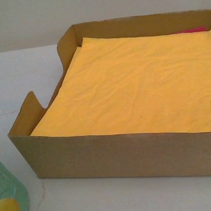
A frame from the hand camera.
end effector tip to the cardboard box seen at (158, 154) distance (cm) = 7.8
